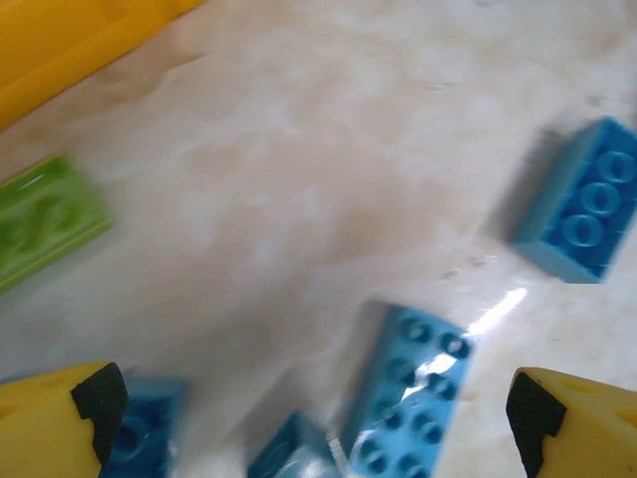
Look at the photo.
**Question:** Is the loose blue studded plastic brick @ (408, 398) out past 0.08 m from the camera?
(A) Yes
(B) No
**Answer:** A

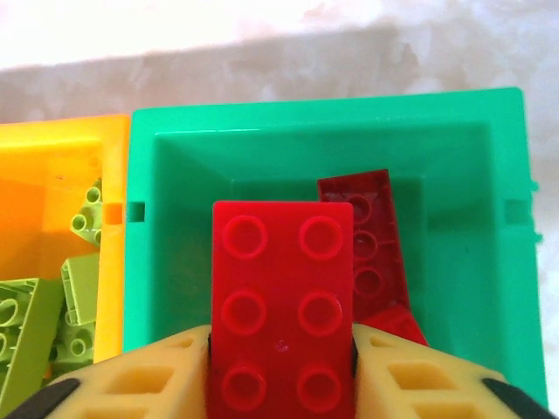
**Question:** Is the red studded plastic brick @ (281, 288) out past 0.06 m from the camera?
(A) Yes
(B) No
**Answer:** A

